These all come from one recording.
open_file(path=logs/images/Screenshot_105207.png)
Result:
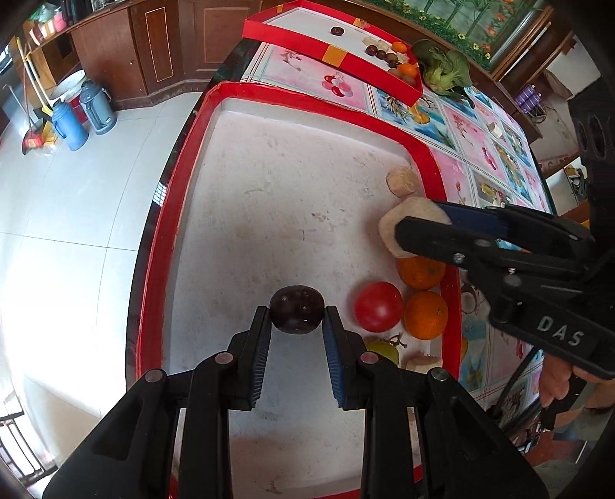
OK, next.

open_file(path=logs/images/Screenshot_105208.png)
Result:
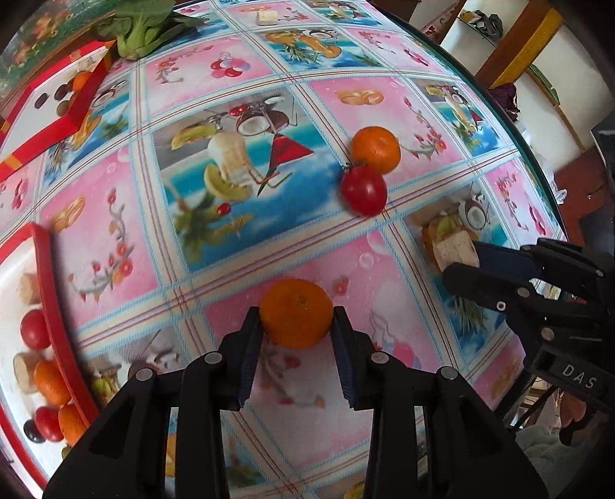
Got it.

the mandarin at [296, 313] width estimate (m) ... 0.034
